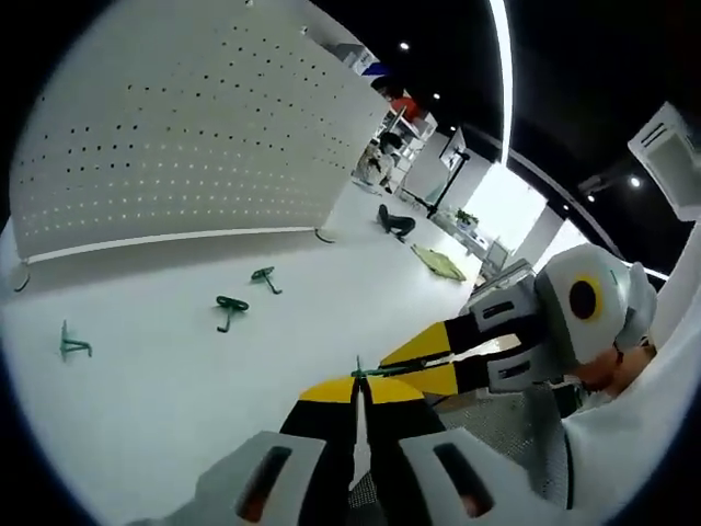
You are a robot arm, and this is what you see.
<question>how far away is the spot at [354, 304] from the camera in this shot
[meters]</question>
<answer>About 0.419 metres</answer>
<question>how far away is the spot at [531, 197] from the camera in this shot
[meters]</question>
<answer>About 4.136 metres</answer>
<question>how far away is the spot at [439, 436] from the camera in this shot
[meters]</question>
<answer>About 0.051 metres</answer>
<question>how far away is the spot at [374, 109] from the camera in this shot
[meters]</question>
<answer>About 0.422 metres</answer>
